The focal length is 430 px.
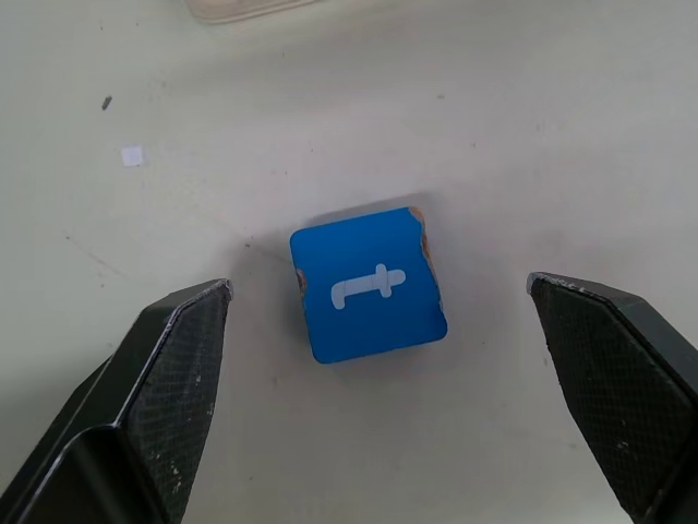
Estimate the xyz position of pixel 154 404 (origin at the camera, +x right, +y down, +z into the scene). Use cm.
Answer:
(-2.8, 2.1, 6.3)

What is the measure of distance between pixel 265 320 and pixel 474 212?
0.062 metres

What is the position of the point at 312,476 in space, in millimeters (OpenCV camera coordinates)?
(-7, 49, 98)

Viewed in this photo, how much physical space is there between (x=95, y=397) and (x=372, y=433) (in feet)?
0.203

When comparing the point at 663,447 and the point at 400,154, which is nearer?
the point at 663,447

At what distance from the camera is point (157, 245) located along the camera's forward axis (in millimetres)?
114

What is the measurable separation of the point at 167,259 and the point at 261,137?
0.136ft

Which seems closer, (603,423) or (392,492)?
(603,423)

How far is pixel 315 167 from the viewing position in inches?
4.61

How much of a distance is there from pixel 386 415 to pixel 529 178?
73 millimetres

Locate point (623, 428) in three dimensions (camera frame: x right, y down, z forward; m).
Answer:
(0.045, 0.027, 0.069)

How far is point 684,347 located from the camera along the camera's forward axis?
2.46 inches

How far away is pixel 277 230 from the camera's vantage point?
114mm

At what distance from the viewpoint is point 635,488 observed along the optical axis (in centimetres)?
6.6

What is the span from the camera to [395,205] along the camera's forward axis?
0.378 feet

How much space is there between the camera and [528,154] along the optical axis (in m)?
0.117

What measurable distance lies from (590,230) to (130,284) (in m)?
0.123

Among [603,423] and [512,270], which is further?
[512,270]

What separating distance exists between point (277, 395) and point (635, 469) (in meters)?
0.071

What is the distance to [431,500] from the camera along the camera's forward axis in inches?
3.83

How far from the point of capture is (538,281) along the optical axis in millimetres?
94
